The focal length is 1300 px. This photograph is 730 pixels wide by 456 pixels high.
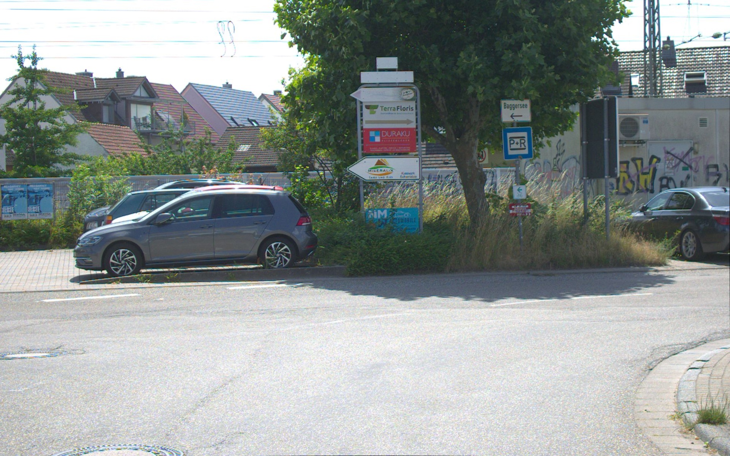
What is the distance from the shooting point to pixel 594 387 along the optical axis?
35.1 ft

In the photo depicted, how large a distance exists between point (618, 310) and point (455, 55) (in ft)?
27.0

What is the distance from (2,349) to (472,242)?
1142cm

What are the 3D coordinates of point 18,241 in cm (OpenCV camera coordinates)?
(-824, 42, 3115)

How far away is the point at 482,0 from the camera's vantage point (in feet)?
77.4

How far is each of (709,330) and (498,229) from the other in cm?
883

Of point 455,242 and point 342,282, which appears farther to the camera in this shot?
point 455,242

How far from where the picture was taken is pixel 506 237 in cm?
2361

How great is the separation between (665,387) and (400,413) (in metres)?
2.68

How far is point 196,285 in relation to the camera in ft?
70.3

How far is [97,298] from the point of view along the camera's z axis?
19.6m

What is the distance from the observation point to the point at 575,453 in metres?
7.83

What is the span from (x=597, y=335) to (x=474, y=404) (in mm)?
5355

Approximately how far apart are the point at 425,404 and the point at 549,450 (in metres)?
1.94

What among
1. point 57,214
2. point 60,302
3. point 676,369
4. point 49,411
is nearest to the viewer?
point 49,411

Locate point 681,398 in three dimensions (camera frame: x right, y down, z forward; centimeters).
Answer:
(246, 135, 1006)

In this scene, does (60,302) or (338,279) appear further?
(338,279)

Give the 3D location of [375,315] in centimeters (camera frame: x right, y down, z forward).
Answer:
(17, 120, 1710)

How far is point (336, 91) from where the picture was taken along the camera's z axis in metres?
25.7

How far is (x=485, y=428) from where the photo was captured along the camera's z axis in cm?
873

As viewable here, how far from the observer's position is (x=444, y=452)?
790cm

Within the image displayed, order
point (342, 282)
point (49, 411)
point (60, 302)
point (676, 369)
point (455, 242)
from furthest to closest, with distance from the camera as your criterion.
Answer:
point (455, 242)
point (342, 282)
point (60, 302)
point (676, 369)
point (49, 411)

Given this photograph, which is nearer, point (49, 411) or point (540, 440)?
point (540, 440)
